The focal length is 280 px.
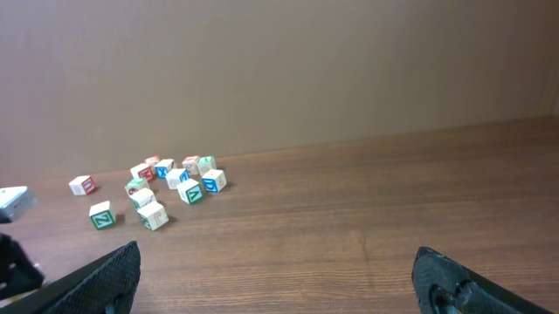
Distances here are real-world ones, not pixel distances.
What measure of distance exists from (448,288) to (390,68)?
55.7cm

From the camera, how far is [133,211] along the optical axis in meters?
0.503

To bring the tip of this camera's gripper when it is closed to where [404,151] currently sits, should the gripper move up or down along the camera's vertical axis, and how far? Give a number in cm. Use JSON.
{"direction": "up", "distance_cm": 4.4}

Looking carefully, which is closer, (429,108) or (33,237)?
(33,237)

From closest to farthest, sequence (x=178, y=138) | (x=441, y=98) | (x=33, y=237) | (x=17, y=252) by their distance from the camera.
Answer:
(x=17, y=252) < (x=33, y=237) < (x=441, y=98) < (x=178, y=138)

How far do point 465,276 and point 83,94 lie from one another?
73.2 centimetres

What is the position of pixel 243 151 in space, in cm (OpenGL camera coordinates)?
(-7.7, 1.1, -65.2)

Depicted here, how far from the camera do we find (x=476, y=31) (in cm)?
52.4

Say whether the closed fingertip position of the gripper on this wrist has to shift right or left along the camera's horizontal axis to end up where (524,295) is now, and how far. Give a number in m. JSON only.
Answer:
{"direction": "right", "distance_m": 0.227}

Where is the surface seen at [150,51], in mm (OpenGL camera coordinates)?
(-253, 210, -565)

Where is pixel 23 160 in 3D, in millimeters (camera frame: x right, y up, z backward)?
(-625, -12, -691)

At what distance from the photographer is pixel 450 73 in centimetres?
55.9

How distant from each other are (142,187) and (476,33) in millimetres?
693

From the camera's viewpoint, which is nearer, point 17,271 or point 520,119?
point 17,271

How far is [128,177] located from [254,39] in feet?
1.342

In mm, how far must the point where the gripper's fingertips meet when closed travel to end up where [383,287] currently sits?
243

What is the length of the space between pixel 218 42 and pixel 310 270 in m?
0.449

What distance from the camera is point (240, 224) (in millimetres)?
419

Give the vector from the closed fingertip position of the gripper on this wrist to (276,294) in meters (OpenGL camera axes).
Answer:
(0.000, -0.113, -0.206)

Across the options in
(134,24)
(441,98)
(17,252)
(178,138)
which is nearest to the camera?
(17,252)

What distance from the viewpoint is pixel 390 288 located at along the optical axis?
285mm

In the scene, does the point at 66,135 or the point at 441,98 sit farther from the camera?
the point at 66,135

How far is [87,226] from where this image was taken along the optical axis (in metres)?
0.482

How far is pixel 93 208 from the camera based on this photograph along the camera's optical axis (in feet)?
1.551

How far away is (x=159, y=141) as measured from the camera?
651 mm

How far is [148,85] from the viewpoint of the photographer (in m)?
0.596

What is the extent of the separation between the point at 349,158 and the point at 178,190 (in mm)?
322
